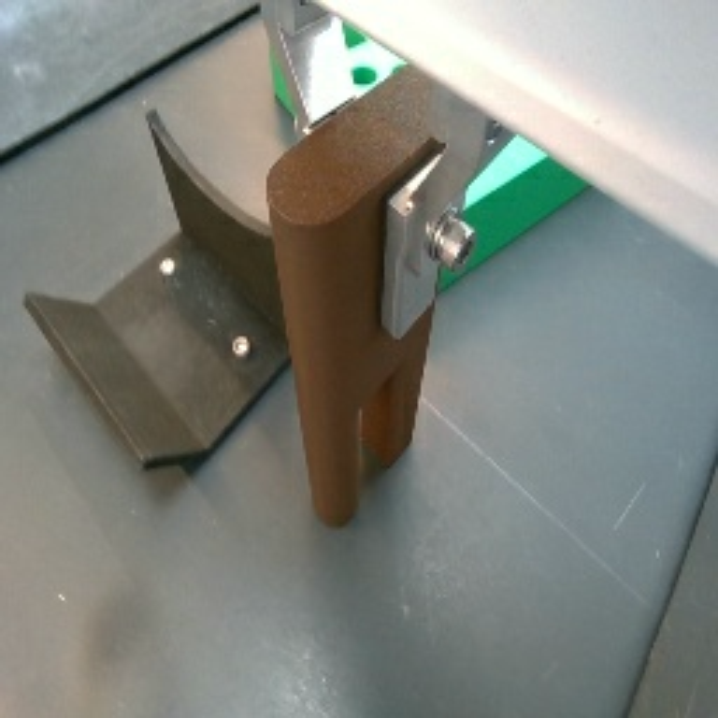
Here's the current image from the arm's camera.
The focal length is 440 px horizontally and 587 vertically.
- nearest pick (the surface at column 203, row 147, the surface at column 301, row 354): the surface at column 301, row 354
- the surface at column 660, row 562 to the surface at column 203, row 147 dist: 15.0 inches
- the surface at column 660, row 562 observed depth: 8.5 inches
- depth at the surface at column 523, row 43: 2.7 inches
